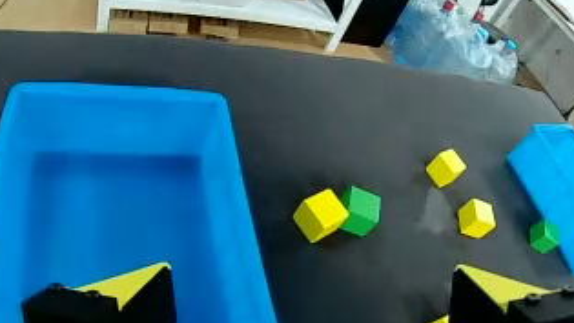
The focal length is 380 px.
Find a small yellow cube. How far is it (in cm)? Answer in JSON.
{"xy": [478, 218], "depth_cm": 38.2}
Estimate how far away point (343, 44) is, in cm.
199.8
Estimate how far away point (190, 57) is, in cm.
40.7
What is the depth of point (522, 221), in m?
0.46
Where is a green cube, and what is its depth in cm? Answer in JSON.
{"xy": [363, 205], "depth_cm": 33.5}
